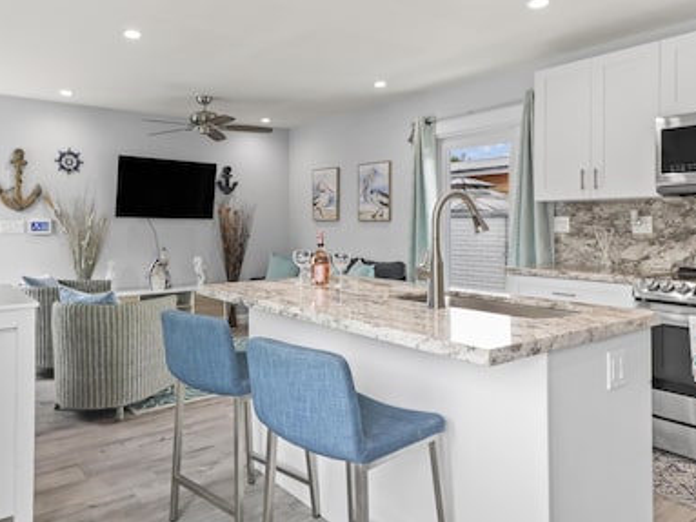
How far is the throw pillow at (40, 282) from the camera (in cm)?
475.6
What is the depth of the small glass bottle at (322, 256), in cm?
259.3
